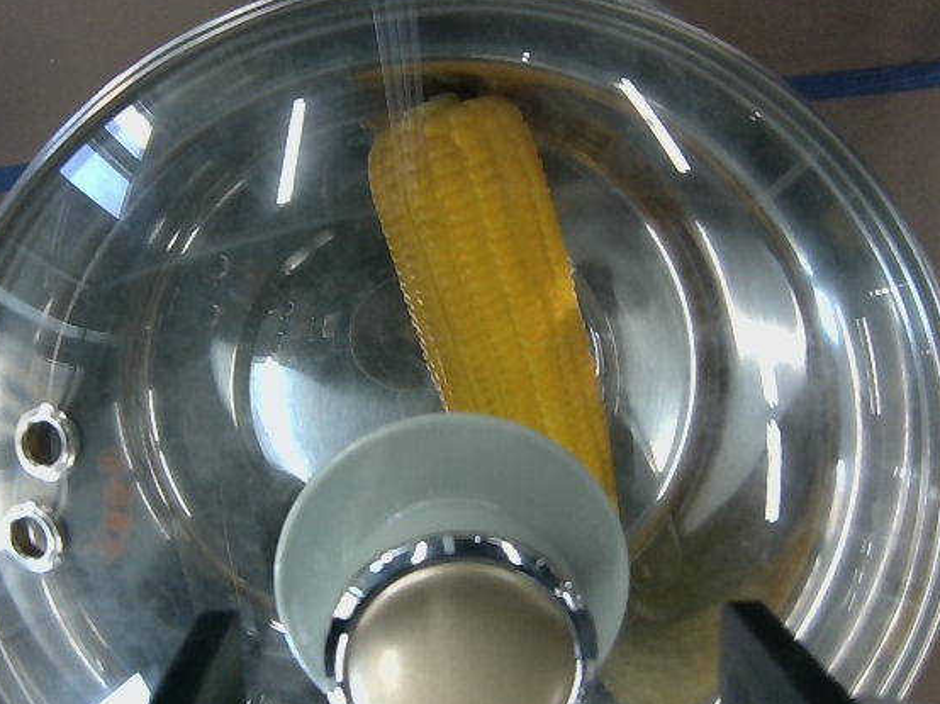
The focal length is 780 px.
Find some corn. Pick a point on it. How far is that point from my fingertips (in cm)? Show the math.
Where the fingertips would meet: pixel (475, 620), depth ≈ 16.0 cm
Corn: pixel (458, 185), depth ≈ 20.6 cm
Forward = object depth - fingertip depth = 20.6 - 16.0 = 4.6 cm
Right of the fingertips ≈ -0.1 cm
Down from the fingertips ≈ -9.7 cm
Distance = √(forward² + right² + down²) = √(4.6² + (-0.1)² + (-9.7)²) = 10.7 cm
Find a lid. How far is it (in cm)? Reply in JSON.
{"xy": [180, 326], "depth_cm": 25.0}
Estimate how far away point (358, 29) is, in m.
0.175
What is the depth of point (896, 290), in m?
0.179
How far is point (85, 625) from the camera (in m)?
0.210
